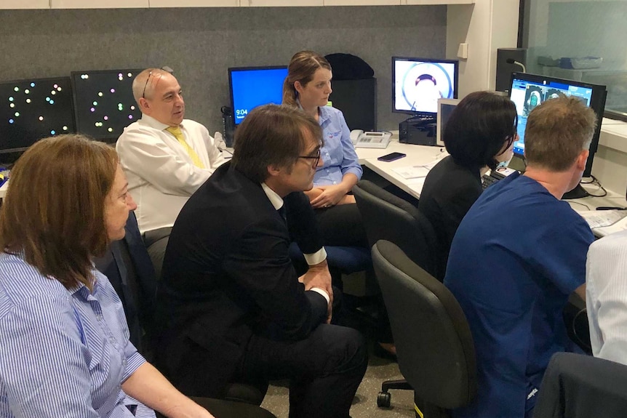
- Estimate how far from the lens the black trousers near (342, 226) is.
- Approx. 3.97 metres.
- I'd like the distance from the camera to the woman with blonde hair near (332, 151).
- Approx. 4.23 metres.
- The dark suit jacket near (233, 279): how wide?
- Approx. 0.54 metres.
